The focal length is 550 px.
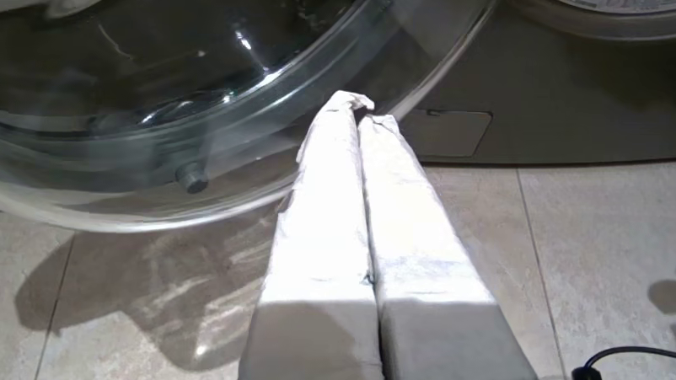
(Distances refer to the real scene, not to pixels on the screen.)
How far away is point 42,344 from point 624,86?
2.698ft

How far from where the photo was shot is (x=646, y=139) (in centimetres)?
85.5

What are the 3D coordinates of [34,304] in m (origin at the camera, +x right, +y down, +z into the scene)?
(-0.402, 0.152, 0.715)

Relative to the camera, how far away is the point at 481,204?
85.9cm

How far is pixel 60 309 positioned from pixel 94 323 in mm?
52

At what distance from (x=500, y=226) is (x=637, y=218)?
0.220 m

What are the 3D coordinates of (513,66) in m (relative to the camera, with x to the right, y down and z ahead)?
(0.216, -0.154, 0.683)

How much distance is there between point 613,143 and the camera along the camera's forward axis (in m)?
0.855

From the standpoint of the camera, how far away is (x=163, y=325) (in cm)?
71.8

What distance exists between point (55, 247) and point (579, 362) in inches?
28.54

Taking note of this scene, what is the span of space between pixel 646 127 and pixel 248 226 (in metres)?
0.600

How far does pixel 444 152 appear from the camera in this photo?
0.840m

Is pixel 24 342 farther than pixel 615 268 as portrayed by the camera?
No

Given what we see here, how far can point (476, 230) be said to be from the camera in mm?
836

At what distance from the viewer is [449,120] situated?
774mm

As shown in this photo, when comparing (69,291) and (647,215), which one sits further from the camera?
(647,215)

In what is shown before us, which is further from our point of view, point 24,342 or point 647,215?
point 647,215

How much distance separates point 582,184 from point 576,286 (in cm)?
18.0

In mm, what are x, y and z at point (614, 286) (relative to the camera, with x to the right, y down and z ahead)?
(390, 136, 811)

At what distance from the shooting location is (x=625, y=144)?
0.859m

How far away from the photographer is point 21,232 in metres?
0.760
